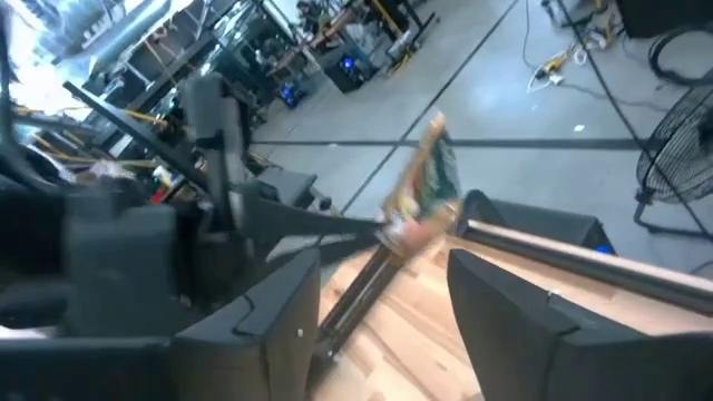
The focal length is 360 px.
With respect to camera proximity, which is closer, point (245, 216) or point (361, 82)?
point (245, 216)

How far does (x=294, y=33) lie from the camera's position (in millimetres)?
5035

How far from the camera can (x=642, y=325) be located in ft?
1.281

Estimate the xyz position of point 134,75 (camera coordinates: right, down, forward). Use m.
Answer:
(-2.764, -1.605, 4.514)

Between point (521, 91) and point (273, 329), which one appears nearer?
point (273, 329)

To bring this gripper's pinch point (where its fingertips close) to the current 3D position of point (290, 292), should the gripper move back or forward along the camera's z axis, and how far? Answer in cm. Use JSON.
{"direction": "back", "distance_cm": 3.5}

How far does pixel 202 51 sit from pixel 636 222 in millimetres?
5137

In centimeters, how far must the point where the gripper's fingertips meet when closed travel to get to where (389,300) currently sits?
59.4

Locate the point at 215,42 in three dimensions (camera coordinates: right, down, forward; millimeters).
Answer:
(-1875, -2172, 4885)

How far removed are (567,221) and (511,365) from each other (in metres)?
0.983

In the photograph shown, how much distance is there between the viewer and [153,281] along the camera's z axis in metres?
0.141

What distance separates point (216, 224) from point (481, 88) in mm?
2936

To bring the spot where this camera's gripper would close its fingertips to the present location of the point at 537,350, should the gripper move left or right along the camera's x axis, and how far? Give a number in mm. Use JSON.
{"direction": "right", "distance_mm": 23}

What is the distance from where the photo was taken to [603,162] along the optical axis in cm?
159.8

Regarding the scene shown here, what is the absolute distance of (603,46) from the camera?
2.090 metres

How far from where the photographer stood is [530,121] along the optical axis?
211.8 centimetres

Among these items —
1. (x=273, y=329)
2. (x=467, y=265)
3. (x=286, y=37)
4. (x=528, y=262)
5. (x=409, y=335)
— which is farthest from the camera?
(x=286, y=37)

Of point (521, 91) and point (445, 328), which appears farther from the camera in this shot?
point (521, 91)

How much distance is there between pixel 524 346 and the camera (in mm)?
69

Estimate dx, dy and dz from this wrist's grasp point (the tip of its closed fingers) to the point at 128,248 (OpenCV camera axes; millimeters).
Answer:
(-96, -1, 27)

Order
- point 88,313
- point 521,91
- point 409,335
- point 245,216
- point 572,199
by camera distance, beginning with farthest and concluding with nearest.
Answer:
1. point 521,91
2. point 572,199
3. point 409,335
4. point 245,216
5. point 88,313

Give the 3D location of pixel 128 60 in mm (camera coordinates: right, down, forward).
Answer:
(-2802, -1768, 4461)

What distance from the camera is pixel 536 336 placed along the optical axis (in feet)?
0.214

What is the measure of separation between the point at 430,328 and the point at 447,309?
40 millimetres

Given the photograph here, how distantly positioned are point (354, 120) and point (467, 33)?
150.6cm

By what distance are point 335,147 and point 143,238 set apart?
4.025 m

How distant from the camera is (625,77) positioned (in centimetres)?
183.3
